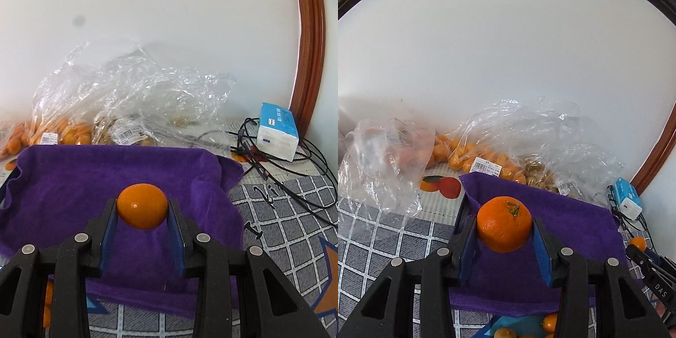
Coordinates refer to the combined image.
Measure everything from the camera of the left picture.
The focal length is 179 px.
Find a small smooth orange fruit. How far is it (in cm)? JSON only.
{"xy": [142, 205], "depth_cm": 10.4}
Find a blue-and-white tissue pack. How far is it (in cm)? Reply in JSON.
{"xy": [277, 134], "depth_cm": 25.7}
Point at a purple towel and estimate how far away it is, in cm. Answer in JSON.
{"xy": [80, 182], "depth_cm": 27.3}
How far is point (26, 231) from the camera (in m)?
0.204
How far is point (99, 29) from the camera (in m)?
0.294
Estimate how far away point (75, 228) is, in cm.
21.1
